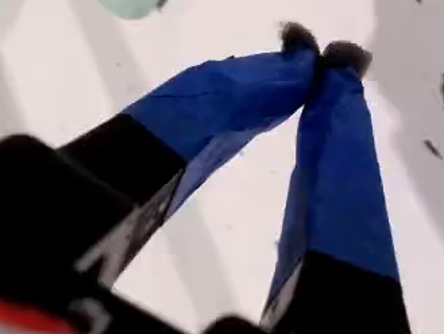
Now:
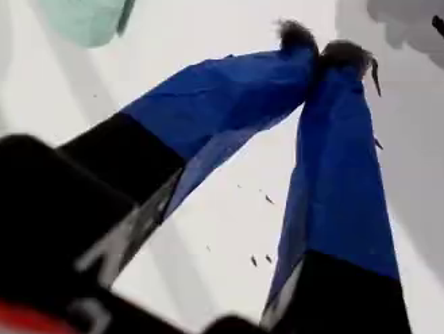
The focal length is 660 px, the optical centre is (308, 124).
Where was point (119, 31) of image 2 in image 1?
[159, 6]
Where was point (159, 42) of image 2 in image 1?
[207, 23]
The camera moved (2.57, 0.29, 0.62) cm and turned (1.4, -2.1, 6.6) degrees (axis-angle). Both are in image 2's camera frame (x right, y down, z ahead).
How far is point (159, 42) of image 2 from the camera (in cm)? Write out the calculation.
In image 1: (207, 23)
Lens distortion: small
With the camera's turn undone = (207, 23) rotated by (-1.4, 2.1, -6.6) degrees = (222, 51)
Disparity in x = 222 - 159 = 63 px
Pixels from centre = 222 - 308 = -86 px
Depth = (focal length * move right - pixels from centre * move ahead) / disparity = (660 * 2.57 - (-86) * 0.62) / 63 = (1696.2 - (-53.32)) / 63 = 1749.52 / 63 = 27.8 cm
